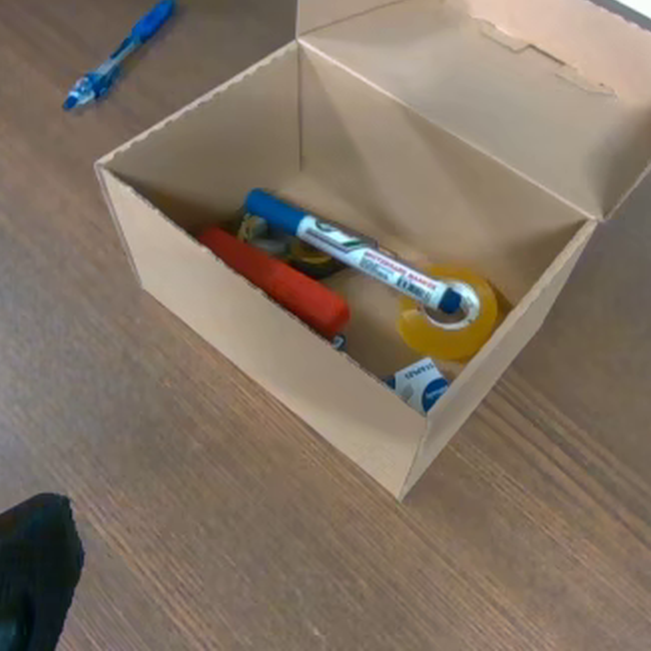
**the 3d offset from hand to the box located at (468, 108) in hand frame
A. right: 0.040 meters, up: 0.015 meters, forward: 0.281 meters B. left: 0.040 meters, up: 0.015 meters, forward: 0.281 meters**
A

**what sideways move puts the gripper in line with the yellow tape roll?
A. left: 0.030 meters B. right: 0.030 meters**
B

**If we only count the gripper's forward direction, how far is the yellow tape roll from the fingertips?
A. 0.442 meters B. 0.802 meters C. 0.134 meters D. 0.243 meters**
D

